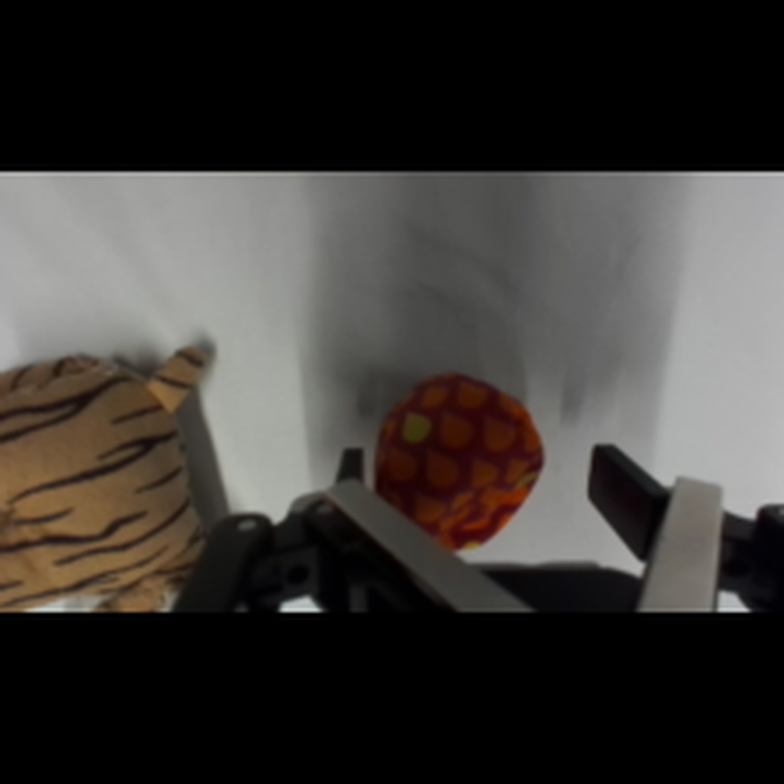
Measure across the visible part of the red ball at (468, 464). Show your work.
Physical span ≈ 5.0 cm
Endpoints: (397, 408), (518, 503)
Apparent span = sqrt((518 - 397)^2 + (503 - 408)^2) = 154 px
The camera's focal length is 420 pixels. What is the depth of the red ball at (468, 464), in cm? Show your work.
Distance = focal length * physical span / apparent span = 420 * 5.0 / 154 = 13.6 cm
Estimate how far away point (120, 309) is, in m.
0.164
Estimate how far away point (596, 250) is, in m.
0.160
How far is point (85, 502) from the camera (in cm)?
13.0
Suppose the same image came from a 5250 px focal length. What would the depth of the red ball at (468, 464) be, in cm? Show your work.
Distance = focal length * physical span / apparent span = 5250 * 5.0 / 154 = 170.5 cm
